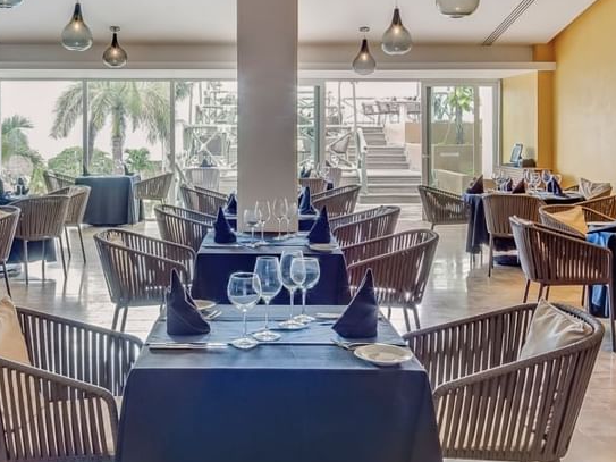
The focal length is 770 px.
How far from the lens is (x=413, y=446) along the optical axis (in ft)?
6.74

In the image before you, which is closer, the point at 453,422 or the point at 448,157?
the point at 453,422

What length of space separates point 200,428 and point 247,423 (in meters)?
0.12

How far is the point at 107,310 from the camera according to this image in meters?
6.07

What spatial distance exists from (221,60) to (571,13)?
197 inches

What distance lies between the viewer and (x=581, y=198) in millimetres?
8122

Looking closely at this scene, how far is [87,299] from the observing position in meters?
6.47

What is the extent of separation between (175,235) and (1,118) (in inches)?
331

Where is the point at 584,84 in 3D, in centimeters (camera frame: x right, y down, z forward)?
(382, -204, 1074)

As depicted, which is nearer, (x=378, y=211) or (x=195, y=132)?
(x=378, y=211)

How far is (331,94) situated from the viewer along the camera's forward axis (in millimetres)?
13559

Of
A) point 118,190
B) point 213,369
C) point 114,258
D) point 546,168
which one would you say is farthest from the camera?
point 546,168

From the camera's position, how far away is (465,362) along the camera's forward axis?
8.93 feet

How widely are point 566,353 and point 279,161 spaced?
3.20 meters

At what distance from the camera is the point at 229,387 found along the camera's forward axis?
6.69 feet

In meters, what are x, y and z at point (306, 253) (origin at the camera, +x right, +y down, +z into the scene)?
(-0.01, 0.12, 4.22)

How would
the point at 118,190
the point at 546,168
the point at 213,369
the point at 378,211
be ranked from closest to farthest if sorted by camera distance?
1. the point at 213,369
2. the point at 378,211
3. the point at 118,190
4. the point at 546,168

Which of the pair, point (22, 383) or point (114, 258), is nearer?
point (22, 383)

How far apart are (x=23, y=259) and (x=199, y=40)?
5.37 metres

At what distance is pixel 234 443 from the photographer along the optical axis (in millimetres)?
2044

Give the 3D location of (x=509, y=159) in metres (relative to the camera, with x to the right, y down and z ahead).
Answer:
(3.40, -1.23, 13.17)

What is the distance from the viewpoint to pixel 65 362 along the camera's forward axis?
2688mm

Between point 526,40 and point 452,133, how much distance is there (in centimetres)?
259
